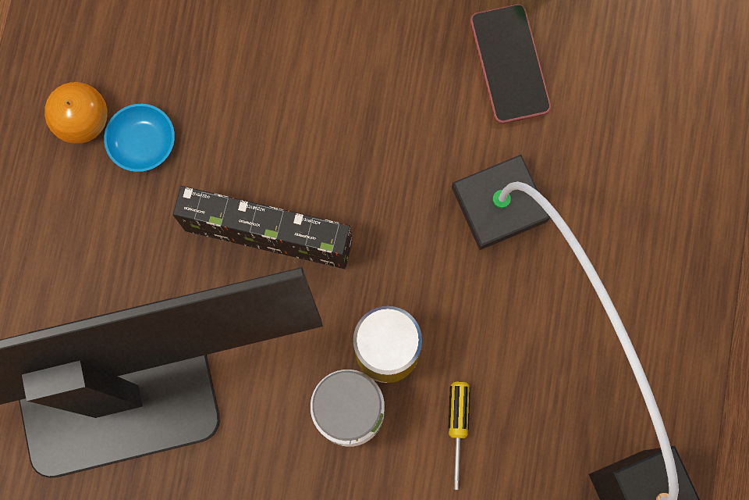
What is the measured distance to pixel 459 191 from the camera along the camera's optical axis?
139.8 centimetres

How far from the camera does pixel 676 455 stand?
1213 millimetres

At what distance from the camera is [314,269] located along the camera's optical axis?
4.624 feet

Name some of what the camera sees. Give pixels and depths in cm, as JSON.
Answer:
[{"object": "phone", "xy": [510, 63], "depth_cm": 144.9}, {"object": "screwdriver", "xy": [459, 419], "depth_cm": 135.2}]

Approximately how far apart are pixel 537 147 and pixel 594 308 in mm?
205

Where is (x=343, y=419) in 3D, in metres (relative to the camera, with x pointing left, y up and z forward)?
(0.033, -0.180, 1.272)

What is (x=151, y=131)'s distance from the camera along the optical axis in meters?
1.44

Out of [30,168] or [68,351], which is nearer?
[68,351]

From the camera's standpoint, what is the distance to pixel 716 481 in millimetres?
2039

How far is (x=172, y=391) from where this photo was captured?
4.504 ft

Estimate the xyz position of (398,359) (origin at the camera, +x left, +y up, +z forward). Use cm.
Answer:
(-2.5, -11.7, 127.8)

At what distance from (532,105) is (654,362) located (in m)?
0.34

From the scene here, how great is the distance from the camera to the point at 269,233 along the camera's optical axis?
1.33 metres

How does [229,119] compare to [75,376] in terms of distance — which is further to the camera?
[229,119]

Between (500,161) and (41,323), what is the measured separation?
1.884 feet

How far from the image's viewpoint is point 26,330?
1.40m

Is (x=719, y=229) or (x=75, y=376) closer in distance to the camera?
(x=75, y=376)

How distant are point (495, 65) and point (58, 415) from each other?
66.0cm
